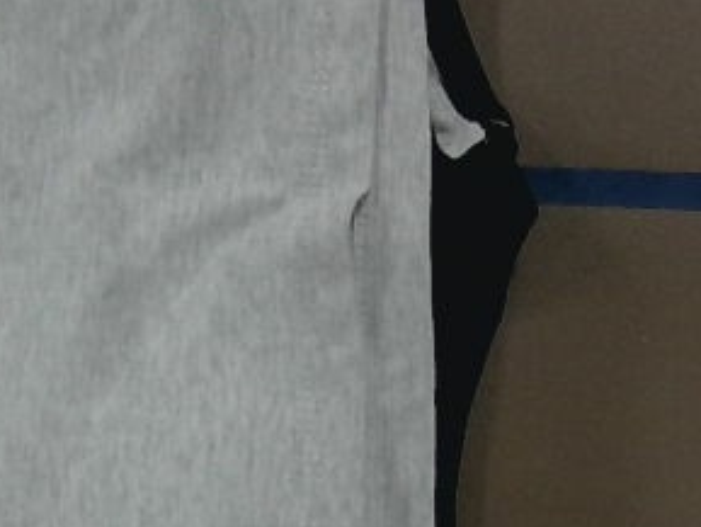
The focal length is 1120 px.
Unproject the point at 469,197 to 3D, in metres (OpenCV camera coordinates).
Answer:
(0.031, -0.017, 0.292)

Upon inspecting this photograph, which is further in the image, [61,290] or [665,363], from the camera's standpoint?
[61,290]

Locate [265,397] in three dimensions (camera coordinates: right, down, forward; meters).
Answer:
(-0.023, 0.036, 0.299)

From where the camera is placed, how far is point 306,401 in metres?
0.296

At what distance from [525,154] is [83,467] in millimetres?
147

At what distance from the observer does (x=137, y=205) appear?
0.310 m

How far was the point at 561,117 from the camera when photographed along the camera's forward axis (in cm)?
29.5

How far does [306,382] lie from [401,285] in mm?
36

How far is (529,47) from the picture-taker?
0.980 feet

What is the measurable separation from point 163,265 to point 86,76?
59 millimetres

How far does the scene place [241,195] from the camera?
30.4cm

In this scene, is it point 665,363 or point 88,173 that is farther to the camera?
point 88,173

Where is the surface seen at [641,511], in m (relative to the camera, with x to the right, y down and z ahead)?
(0.073, 0.062, 0.284)

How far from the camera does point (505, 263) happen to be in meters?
0.293

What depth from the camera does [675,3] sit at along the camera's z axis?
11.50 inches

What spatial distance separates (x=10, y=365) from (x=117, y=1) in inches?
4.19

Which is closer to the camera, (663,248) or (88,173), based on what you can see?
(663,248)

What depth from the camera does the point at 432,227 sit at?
0.294 meters

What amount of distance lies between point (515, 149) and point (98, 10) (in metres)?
0.123

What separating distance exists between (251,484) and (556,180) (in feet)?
0.372

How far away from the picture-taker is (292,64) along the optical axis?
0.305m
